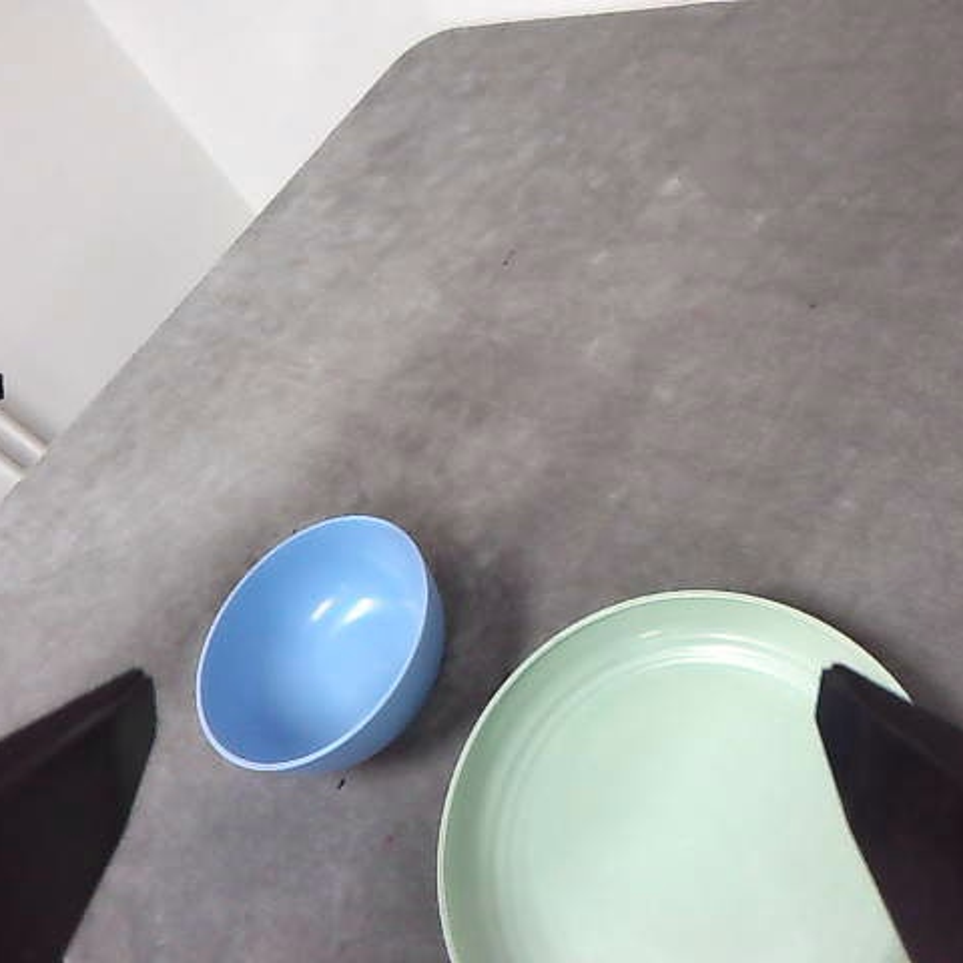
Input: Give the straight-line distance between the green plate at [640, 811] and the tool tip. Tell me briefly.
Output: 275 mm in a straight line.
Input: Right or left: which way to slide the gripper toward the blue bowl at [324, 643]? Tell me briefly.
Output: Left, as far as I can tell.
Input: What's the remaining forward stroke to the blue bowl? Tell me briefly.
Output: 329 mm from the fingertips.
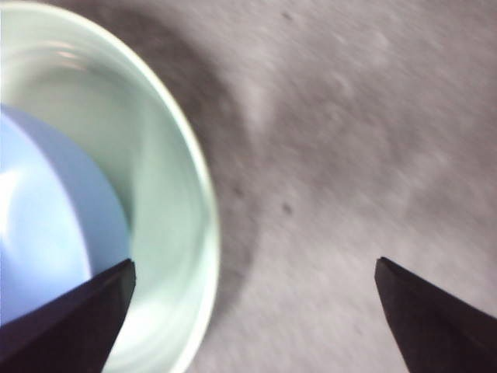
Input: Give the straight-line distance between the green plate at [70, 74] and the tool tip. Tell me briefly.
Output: 138 mm in a straight line.
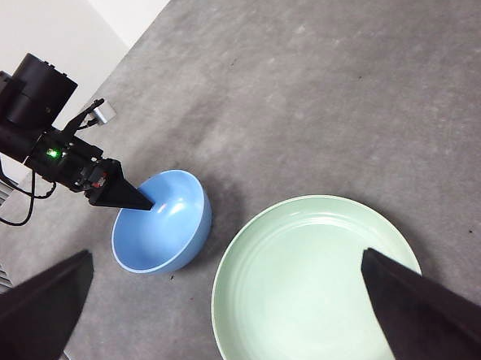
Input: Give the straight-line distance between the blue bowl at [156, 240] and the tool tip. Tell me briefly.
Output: 372 mm in a straight line.
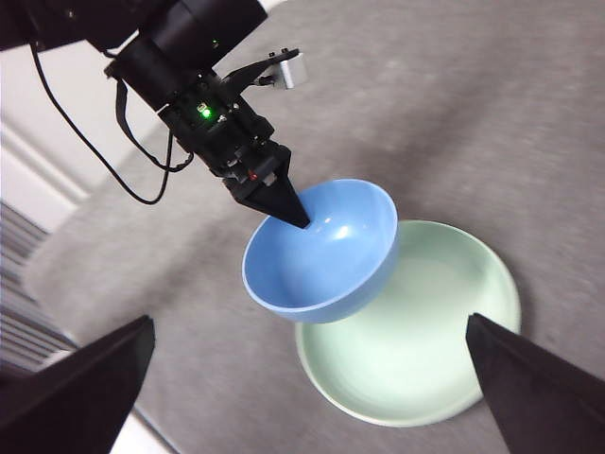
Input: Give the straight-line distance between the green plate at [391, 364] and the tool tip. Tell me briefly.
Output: 288 mm in a straight line.
